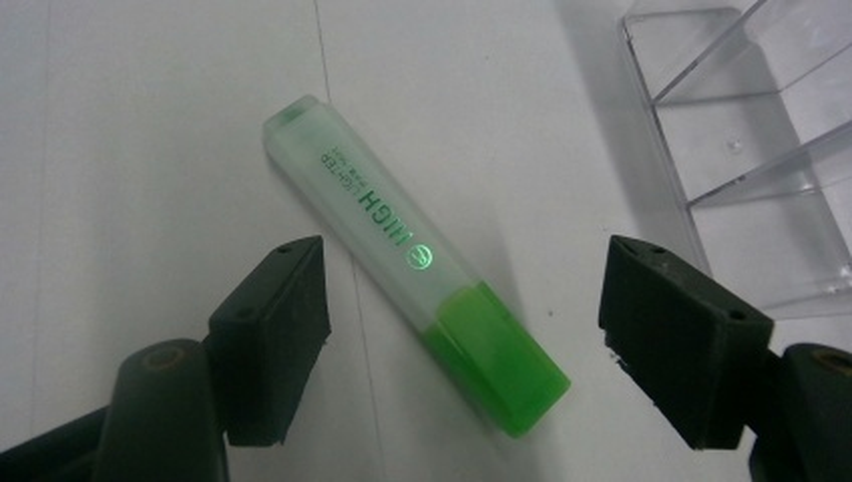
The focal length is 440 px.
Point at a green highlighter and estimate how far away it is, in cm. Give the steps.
Position in the image: (507, 376)
Edges: (281, 112), (541, 415)
Span in pixels = √((541 - 281)² + (415 - 112)²) = 399 px
True span ≈ 11.9 cm
Distance = focal length × true span / span in pixels = 440 × 11.9 / 399 = 13.1 cm
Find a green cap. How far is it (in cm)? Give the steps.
Position in the image: (483, 346)
Edges: (444, 302), (541, 414)
Span in pixels = √((541 - 444)² + (414 - 302)²) = 148 px
True span ≈ 4.1 cm
Distance = focal length × true span / span in pixels = 440 × 4.1 / 148 = 12.2 cm
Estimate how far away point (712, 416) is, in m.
0.069
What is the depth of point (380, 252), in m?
0.129
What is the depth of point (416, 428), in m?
0.129
